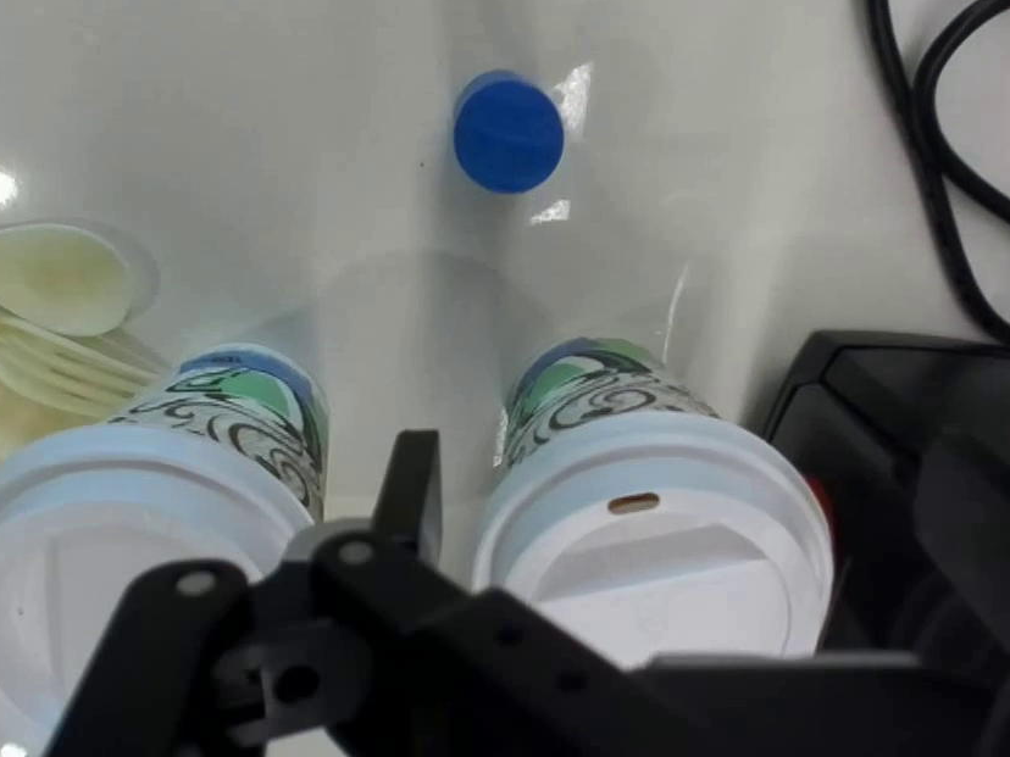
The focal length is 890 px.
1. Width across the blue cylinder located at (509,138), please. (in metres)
Approximately 0.030 m.
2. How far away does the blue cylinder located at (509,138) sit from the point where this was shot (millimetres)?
It's roughly 237 mm from the lens.
